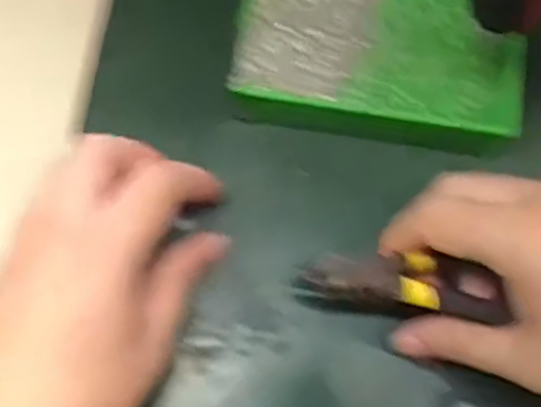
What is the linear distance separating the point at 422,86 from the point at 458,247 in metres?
0.104

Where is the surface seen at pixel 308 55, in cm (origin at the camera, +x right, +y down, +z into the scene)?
(1.9, -7.3, 34.3)

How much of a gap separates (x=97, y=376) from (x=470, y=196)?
6.59 inches

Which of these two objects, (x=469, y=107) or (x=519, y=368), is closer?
(x=519, y=368)

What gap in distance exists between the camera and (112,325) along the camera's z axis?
26.9 cm

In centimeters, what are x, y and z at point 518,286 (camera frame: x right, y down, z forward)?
(9.6, 3.2, 27.1)

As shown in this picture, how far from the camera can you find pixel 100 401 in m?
0.266

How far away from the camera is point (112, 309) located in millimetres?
269

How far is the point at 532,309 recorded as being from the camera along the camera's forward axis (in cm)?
26.9

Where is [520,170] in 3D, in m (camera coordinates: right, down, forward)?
(0.130, -0.017, 0.362)

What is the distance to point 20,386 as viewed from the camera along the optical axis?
0.249 meters

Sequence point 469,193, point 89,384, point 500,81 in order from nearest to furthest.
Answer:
point 89,384, point 469,193, point 500,81

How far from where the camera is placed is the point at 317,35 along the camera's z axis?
345mm

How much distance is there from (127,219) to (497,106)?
18.4 cm

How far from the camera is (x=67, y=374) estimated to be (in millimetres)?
256

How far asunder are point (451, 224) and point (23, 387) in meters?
0.180

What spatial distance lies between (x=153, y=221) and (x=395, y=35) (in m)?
0.162

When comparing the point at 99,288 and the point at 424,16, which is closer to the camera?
the point at 99,288

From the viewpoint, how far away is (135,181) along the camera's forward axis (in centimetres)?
28.7

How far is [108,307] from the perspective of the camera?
26.8cm

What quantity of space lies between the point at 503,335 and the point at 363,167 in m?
0.137

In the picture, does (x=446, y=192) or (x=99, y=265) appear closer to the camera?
(x=99, y=265)

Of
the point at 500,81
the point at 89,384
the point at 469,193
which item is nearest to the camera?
the point at 89,384
